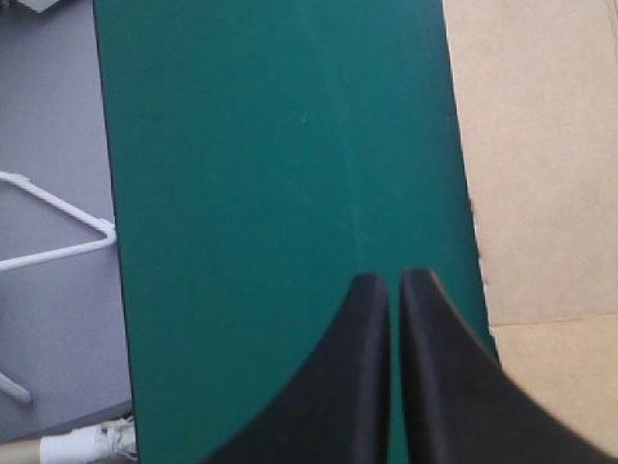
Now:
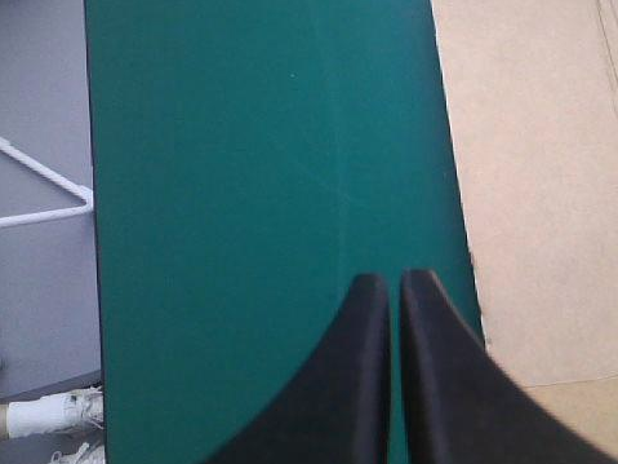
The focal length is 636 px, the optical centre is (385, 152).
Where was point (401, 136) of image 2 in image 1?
[411, 174]
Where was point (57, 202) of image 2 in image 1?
[78, 237]
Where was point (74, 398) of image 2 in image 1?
[104, 431]
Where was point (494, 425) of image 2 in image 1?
on the gripper
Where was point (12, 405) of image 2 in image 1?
[44, 439]
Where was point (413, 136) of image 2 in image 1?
[422, 173]
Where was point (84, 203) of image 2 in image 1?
[105, 236]
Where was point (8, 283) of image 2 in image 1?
[34, 319]
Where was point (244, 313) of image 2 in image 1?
[269, 354]
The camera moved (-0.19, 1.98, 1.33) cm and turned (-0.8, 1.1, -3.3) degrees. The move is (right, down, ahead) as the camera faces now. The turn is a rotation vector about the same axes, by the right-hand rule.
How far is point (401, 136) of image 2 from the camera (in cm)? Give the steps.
Same point in image 1: (411, 174)
Lens distortion: small
Without the rotation = (411, 174) rotated by (0.8, -1.1, 3.3) degrees = (398, 166)
Shift in y = 166 − 136 = 30 px
Pixels from centre = 166 − 152 = 14 px
Depth = (focal length × move down − pixels from centre × move ahead) / shift = (636 × 1.98 − 14 × 1.33) / 30 = (1259.28 − 18.62) / 30 = 1240.66 / 30 = 41.4 cm
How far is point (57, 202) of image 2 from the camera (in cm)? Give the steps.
Same point in image 1: (78, 237)
Lens distortion: small
Without the rotation = (78, 237) rotated by (0.8, -1.1, 3.3) degrees = (59, 210)
Shift in y = 210 − 202 = 8 px, too small to triangulate
Estimated depth ≈ 157.5 cm
